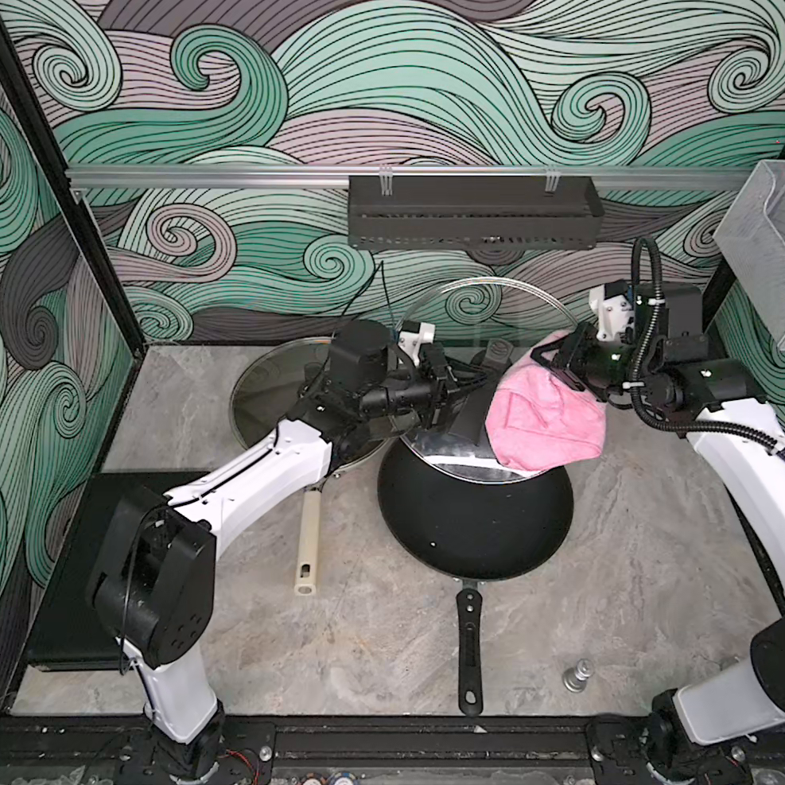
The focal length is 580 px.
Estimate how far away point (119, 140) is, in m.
0.94
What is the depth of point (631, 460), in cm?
105.4
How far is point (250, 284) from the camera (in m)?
1.19
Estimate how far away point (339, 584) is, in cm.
90.4
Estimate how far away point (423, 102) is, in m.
0.89
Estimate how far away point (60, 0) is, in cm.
79.0
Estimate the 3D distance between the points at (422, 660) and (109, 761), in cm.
43.0
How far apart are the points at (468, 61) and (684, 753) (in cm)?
93.7
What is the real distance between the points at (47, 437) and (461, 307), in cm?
80.7
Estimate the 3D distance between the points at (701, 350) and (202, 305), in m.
0.93
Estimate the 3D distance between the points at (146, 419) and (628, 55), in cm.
102.0
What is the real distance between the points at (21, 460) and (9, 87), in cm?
55.3
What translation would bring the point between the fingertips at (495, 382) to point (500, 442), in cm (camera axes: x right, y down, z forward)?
1.0, 8.0, 2.0
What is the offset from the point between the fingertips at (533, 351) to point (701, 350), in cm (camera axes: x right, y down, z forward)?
12.5, 1.2, -19.3
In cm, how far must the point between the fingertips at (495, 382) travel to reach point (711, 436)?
27.7
